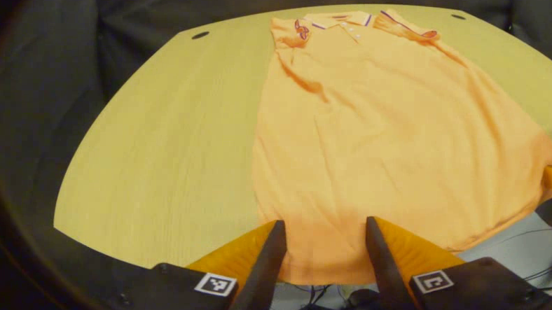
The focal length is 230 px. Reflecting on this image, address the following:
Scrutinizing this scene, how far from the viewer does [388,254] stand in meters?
0.095

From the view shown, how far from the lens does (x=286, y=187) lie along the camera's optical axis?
7.80 inches

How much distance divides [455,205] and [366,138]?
0.379 ft

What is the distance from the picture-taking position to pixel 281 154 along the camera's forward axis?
8.83 inches

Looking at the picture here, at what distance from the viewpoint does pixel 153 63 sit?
50.9cm

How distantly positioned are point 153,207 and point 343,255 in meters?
0.196

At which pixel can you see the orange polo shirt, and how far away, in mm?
(380,140), 202 mm

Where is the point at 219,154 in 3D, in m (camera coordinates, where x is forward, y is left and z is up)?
(0.245, 0.063, -0.001)

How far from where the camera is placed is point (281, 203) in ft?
0.624

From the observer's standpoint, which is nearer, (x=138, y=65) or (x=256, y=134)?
(x=256, y=134)

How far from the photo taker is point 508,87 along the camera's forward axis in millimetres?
196

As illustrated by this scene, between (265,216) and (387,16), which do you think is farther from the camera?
(387,16)

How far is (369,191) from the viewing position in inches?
6.85

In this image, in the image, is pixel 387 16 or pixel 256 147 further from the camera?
pixel 387 16

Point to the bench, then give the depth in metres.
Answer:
[157, 147], 0.277 metres

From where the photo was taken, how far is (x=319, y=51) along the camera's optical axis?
340 mm

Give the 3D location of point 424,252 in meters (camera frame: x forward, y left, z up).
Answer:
(0.087, -0.070, -0.061)

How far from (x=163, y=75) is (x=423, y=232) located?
1.763 ft

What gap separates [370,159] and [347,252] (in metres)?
0.098
